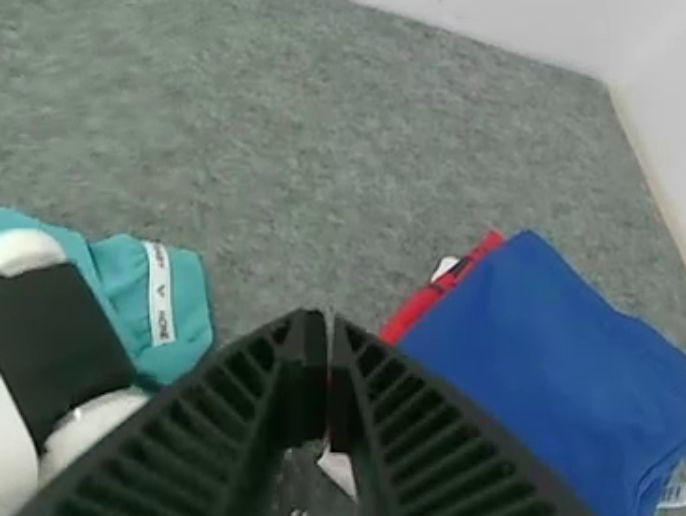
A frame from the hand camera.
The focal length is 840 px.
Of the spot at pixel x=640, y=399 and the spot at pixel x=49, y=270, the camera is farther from the spot at pixel x=640, y=399.
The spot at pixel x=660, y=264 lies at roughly 24 inches from the camera.
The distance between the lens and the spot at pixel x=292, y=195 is 19 inches.
